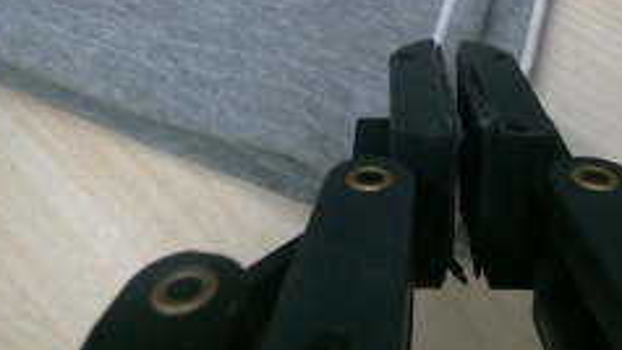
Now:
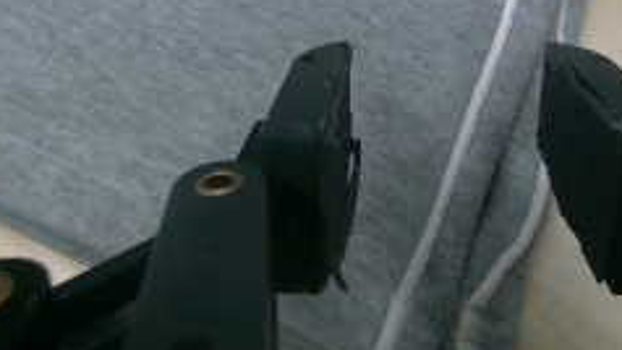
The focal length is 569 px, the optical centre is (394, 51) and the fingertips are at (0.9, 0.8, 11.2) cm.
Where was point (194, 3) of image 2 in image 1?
out of view
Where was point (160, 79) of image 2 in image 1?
out of view
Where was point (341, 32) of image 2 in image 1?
out of view
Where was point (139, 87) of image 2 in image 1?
out of view
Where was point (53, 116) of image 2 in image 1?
[88, 7]
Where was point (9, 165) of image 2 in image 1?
[52, 49]
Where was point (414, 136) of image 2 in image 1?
[413, 7]
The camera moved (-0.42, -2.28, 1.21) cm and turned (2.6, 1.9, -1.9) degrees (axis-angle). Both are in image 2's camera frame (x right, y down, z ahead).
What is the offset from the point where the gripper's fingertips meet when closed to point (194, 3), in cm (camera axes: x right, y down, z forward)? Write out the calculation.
Match in image 1: out of view, so can't triangulate
Depth: about 15.0 cm
Right of the camera = (x - centre x) * depth / focal length = (194 - 394) * 15.0 / 569 = -5.3 cm
Down from the camera = (y - centre y) * depth / focal length = (3 - 51) * 15.0 / 569 = -1.3 cm
From the fingertips = (right, down, depth) - fingertips = (-5.3, -1.3, 15.0) - (0.9, 0.8, 11.2) = (-6.2, -2.1, 3.8) cm
Between the fingers? no
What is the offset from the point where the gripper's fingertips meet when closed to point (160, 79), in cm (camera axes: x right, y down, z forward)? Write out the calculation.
Match in image 1: out of view, so can't triangulate
Depth: about 13.9 cm
Right of the camera = (x - centre x) * depth / focal length = (160 - 394) * 13.9 / 569 = -5.7 cm
Down from the camera = (y - centre y) * depth / focal length = (79 - 51) * 13.9 / 569 = 0.7 cm
From the fingertips = (right, down, depth) - fingertips = (-5.7, 0.7, 13.9) - (0.9, 0.8, 11.2) = (-6.6, -0.1, 2.7) cm
Between the fingers? no
